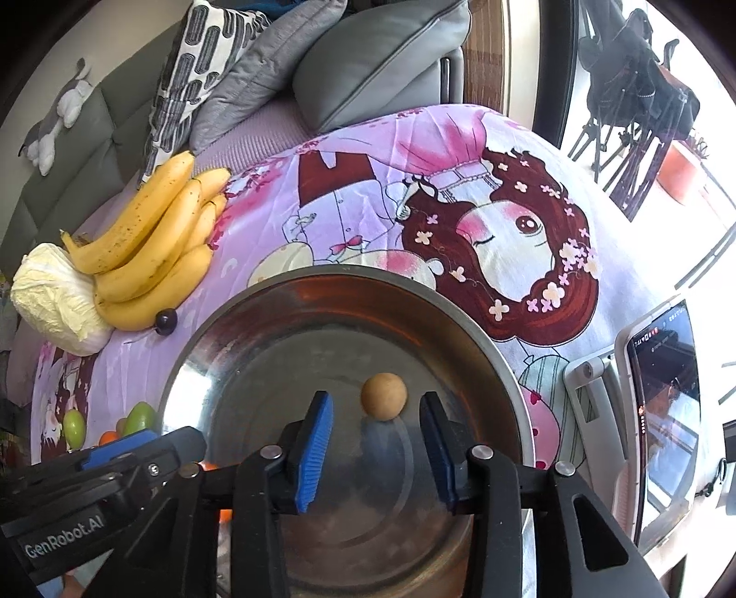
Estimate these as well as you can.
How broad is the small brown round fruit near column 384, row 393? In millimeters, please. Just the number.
25

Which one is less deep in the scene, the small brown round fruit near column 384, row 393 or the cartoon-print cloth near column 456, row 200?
small brown round fruit

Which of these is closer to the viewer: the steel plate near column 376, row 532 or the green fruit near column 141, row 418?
steel plate

